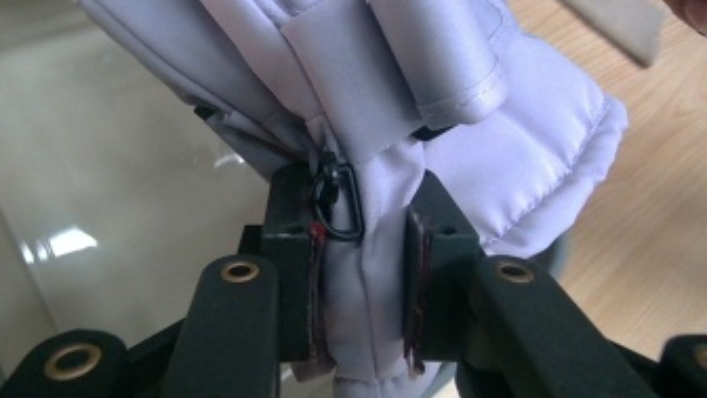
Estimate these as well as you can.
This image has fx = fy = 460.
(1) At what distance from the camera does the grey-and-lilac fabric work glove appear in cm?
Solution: 8.0 centimeters
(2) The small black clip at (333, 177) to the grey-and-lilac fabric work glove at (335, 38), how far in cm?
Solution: 2.5 centimeters
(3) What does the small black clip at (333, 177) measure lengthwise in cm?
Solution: 1.7 centimeters
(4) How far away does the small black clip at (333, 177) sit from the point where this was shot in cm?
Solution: 8.6 centimeters
